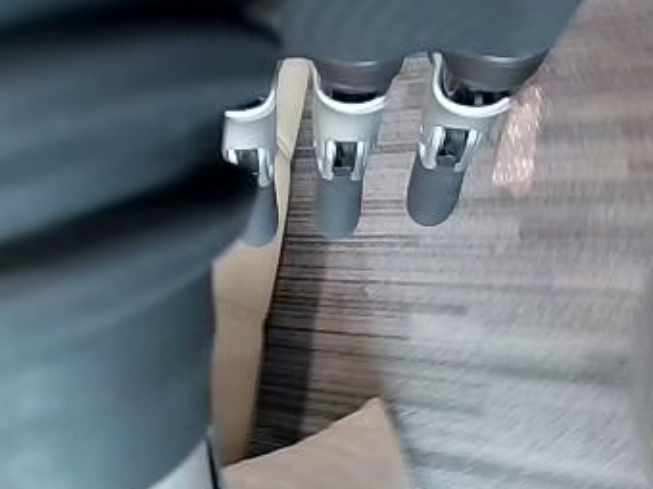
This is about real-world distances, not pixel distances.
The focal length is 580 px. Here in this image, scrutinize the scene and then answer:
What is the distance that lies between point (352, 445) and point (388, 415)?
0.09 metres

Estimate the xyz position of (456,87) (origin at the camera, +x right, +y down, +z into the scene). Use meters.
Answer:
(0.027, -0.033, 0.125)

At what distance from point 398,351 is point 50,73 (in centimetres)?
59.3

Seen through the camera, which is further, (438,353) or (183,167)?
(438,353)

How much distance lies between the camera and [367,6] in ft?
0.25

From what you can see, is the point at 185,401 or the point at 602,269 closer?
the point at 185,401

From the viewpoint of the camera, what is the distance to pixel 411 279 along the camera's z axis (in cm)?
63.1

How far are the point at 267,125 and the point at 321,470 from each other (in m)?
0.40

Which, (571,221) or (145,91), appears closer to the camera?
(145,91)

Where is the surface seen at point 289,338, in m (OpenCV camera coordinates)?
(-0.044, 0.110, 0.667)

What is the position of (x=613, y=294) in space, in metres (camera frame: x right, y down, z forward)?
(0.267, 0.048, 0.558)

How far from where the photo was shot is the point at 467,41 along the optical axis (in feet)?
0.29

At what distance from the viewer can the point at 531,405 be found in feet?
1.83

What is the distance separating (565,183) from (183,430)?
1.948 feet

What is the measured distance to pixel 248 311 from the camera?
25.46 inches

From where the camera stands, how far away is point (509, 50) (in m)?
0.10

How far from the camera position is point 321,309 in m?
0.66

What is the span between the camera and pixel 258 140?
140 mm

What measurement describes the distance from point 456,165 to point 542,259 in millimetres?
470

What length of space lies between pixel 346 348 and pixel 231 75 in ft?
1.95

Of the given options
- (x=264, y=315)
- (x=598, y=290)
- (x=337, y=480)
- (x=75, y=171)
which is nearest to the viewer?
(x=75, y=171)

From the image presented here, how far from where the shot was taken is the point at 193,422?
0.07 metres

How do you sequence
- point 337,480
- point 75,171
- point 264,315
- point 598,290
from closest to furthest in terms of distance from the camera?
point 75,171, point 337,480, point 598,290, point 264,315
